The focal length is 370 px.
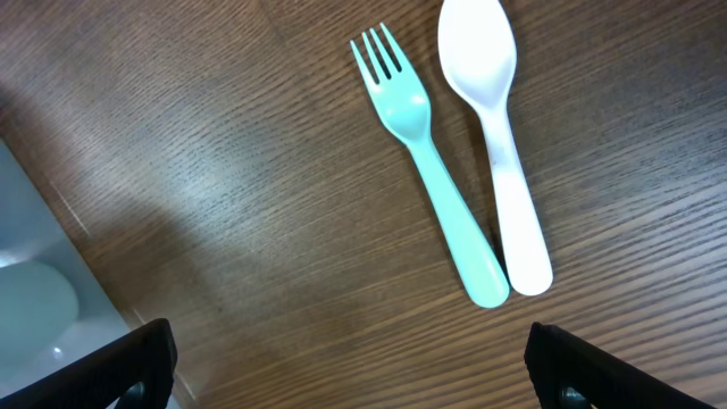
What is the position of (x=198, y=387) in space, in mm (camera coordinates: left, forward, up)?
(120, 271, -137)

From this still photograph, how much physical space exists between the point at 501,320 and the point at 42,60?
30.8 cm

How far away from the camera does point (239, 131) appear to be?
0.676 feet

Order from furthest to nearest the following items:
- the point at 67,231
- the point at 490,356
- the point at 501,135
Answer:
1. the point at 67,231
2. the point at 490,356
3. the point at 501,135

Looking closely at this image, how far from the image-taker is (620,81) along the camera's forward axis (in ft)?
0.554

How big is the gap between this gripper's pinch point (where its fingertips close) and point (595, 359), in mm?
52

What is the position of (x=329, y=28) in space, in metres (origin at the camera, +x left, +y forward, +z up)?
(0.015, 0.182, 0.086)

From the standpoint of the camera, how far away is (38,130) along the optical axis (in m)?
0.227

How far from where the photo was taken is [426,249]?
8.24 inches

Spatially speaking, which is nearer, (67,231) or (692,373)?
(692,373)

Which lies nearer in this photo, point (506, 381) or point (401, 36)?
point (401, 36)

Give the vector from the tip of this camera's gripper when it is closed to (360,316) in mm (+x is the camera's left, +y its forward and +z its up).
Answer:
(-1, 135, -36)

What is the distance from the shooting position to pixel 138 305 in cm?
25.6

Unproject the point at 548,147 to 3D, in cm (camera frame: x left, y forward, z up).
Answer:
(-9.4, 18.3, 2.8)

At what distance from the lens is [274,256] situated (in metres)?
0.227

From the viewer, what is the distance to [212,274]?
0.782 ft

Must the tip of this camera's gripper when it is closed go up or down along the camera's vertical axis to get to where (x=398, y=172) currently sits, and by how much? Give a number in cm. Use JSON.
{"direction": "up", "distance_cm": 5.1}

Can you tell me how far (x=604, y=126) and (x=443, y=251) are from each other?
10.1 centimetres

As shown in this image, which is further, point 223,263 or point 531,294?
point 223,263

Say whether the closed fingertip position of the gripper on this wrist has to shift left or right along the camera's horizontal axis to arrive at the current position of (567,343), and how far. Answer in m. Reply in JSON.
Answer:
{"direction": "right", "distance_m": 0.045}

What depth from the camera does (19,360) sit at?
22.0 centimetres

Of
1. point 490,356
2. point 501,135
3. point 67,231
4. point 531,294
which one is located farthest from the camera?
point 67,231

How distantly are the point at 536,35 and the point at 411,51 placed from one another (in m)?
0.057

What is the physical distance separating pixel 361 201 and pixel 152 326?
134 millimetres

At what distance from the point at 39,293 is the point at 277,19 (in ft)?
0.757

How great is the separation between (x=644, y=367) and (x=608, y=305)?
4.7 cm

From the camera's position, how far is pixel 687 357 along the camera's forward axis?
0.667ft
